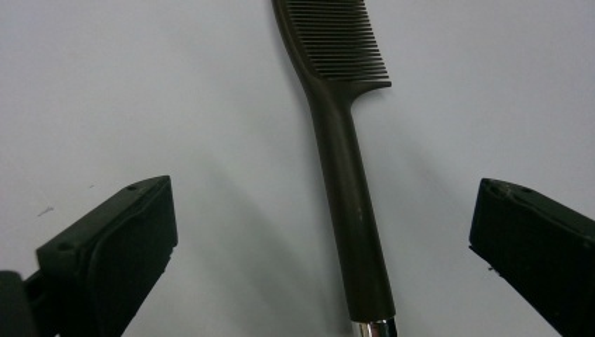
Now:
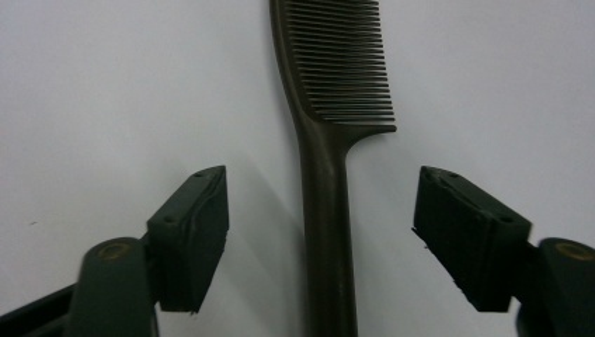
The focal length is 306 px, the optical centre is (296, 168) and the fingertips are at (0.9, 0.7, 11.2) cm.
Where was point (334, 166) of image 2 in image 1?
[342, 117]
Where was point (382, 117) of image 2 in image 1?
[376, 74]
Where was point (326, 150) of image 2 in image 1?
[332, 102]
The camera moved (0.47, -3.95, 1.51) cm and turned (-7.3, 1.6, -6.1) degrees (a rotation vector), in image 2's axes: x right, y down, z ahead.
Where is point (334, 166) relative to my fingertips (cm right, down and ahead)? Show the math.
Same point in image 1: (342, 117)
Lens distortion: small
With the camera's turn undone = (342, 117) rotated by (7.3, -1.6, 6.1) degrees = (342, 81)
Disparity in y = 81 - 166 = -85 px
Pixels from centre = 81 - 168 = -87 px
Depth = (focal length * move down - pixels from centre * move ahead) / disparity = (306 * (-3.95) - (-87) * 1.51) / (-85) = (-1208.7 - (-131.37)) / (-85) = -1077.33 / (-85) = 12.7 cm
Right of the camera = (x - centre x) * depth / focal length = (334 - 296) * 12.7 / 306 = 1.6 cm
Down from the camera = (y - centre y) * depth / focal length = (166 - 168) * 12.7 / 306 = -0.1 cm
From the fingertips = (right, down, depth) - fingertips = (1.6, -0.1, 12.7) - (0.9, 0.7, 11.2) = (0.7, -0.8, 1.5) cm
Would closing now pinch that exact spot? no
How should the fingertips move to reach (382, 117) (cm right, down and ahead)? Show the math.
Same point in image 1: (376, 74)
Lens distortion: small
With the camera's turn undone = (376, 74) rotated by (7.3, -1.6, 6.1) degrees = (382, 39)
Disparity in y = 39 - 117 = -78 px
Pixels from centre = 39 - 168 = -129 px
Depth = (focal length * move down - pixels from centre * move ahead) / disparity = (306 * (-3.95) - (-129) * 1.51) / (-78) = (-1208.7 - (-194.79)) / (-78) = -1013.91 / (-78) = 13.0 cm
Right of the camera = (x - centre x) * depth / focal length = (382 - 296) * 13.0 / 306 = 3.7 cm
Down from the camera = (y - centre y) * depth / focal length = (117 - 168) * 13.0 / 306 = -2.2 cm
From the fingertips = (right, down, depth) - fingertips = (3.7, -2.2, 13.0) - (0.9, 0.7, 11.2) = (2.8, -2.9, 1.8) cm
Would closing now pinch that exact spot? no
